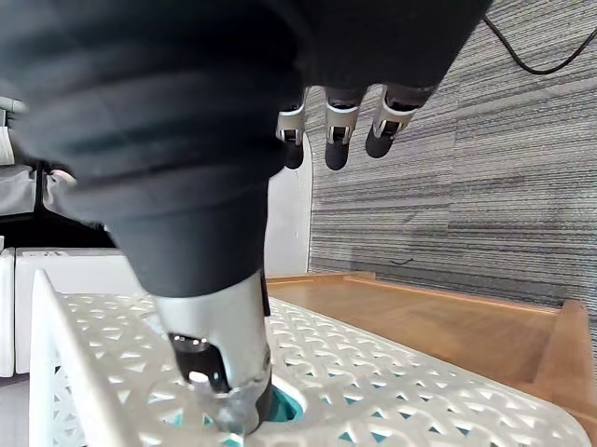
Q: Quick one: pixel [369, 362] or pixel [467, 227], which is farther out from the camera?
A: pixel [467, 227]
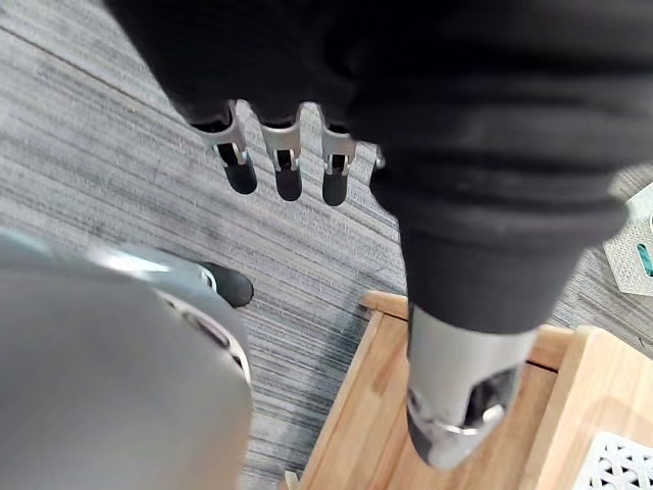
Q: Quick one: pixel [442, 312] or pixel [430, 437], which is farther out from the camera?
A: pixel [430, 437]
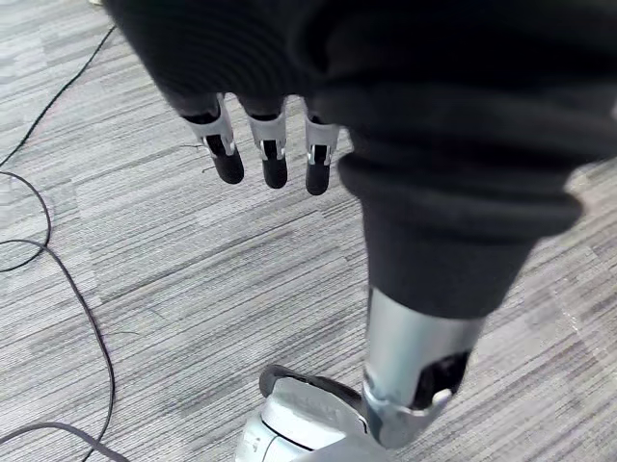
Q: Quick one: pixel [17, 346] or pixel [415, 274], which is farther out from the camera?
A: pixel [17, 346]
